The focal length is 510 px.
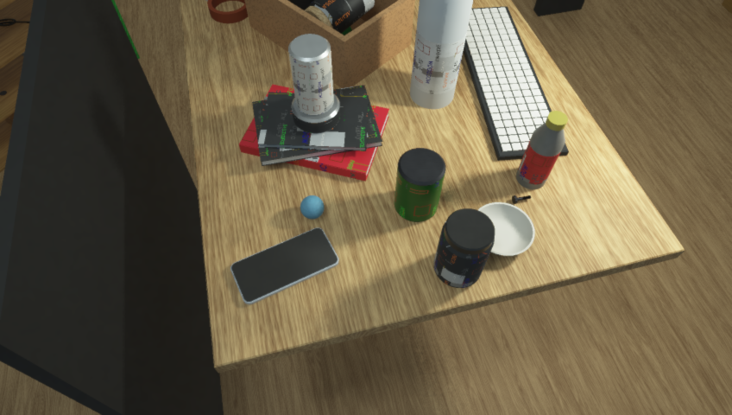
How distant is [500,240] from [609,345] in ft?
3.219

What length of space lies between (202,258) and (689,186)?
1.771 metres

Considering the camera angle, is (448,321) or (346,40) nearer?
(346,40)

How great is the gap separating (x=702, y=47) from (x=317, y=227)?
236.1cm

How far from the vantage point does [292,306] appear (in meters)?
0.766

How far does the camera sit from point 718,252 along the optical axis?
5.749ft

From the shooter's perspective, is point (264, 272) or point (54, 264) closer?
point (54, 264)

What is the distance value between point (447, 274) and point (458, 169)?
235 millimetres

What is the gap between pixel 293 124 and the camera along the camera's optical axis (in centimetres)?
91.4

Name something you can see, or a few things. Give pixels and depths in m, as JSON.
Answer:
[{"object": "can", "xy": [312, 73], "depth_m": 0.798}, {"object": "jar", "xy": [339, 12], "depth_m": 0.973}, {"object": "book", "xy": [333, 139], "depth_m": 0.894}]

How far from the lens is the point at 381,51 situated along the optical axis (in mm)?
1036

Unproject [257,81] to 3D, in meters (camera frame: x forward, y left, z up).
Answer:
(1.037, 0.220, 0.256)

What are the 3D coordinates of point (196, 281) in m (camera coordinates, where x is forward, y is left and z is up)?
(1.457, 0.485, -0.211)

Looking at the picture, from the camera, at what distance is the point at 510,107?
978 millimetres

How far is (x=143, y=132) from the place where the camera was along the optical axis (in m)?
1.217

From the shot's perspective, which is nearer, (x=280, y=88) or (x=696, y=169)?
(x=280, y=88)

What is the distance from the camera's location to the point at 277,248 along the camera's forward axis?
2.662 ft

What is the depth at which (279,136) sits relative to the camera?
2.944 ft
